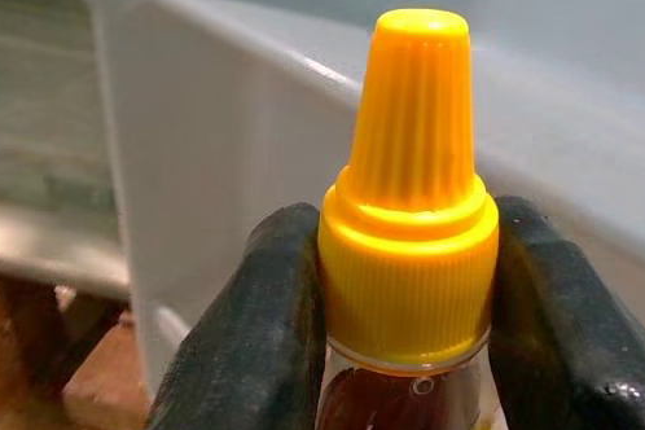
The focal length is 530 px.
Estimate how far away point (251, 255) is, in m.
0.074
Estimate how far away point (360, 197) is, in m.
0.073
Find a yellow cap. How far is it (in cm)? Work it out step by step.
Pixel: (408, 237)
Edges: (408, 9), (408, 365)
Apparent size = 365 - 9 = 356 px
Actual size ≈ 5.0 cm
Distance = focal length × actual size / apparent size = 530 × 5.0 / 356 = 7.4 cm
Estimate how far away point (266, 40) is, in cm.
20.3
